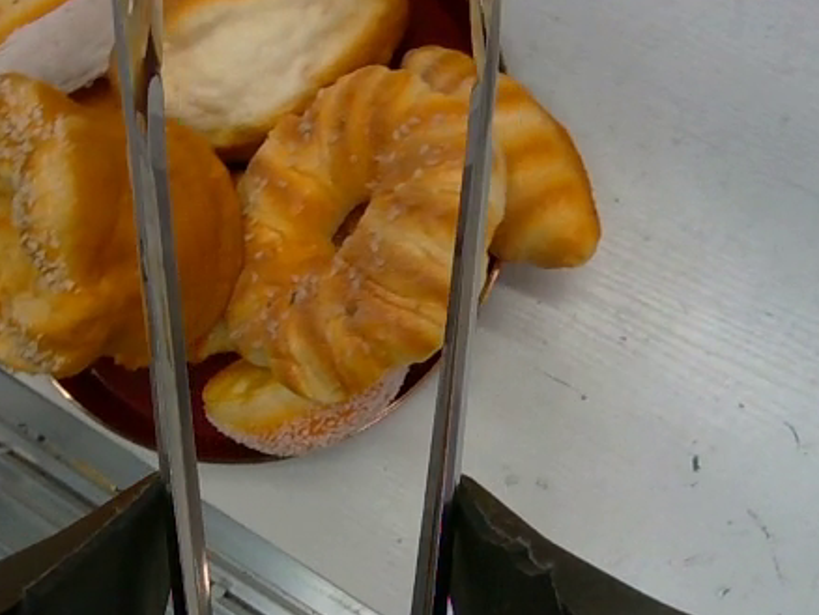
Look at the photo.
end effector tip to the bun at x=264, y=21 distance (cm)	25
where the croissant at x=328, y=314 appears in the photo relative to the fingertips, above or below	above
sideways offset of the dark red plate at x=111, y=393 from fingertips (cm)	left: 13
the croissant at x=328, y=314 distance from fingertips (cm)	15
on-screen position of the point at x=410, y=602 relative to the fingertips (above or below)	below
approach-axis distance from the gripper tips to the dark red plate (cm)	19
